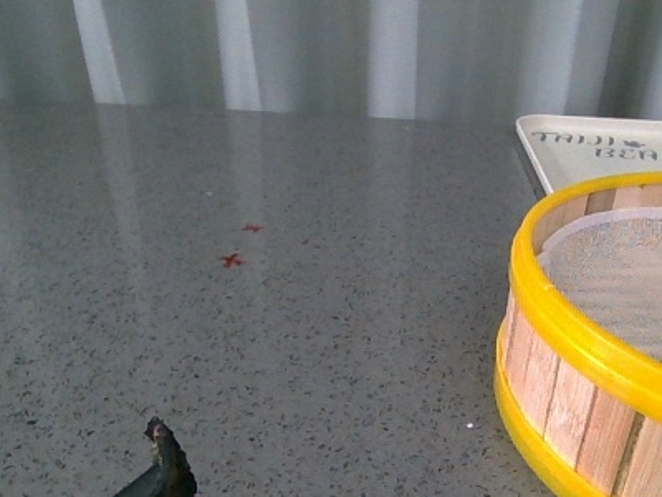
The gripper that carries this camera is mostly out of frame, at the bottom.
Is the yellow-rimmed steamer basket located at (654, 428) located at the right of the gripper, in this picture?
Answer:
yes
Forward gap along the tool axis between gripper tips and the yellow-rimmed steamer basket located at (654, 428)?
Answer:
7.5 cm
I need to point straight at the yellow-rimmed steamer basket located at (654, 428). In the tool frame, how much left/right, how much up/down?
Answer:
6.4 cm to the right / 4.9 cm down
